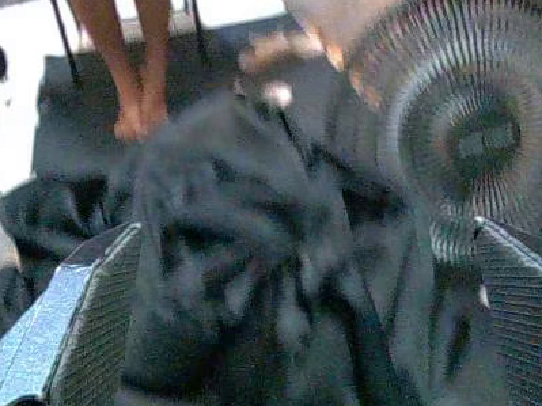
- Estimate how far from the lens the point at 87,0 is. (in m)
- 1.29 m from the camera.
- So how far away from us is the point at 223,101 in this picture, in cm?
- 45 cm.
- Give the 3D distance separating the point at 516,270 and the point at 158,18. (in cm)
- Just about 138 cm.
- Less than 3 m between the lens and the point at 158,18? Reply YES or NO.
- YES.
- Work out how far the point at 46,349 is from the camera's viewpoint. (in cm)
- About 7 cm from the camera.
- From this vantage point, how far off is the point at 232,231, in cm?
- Roughly 35 cm from the viewpoint.
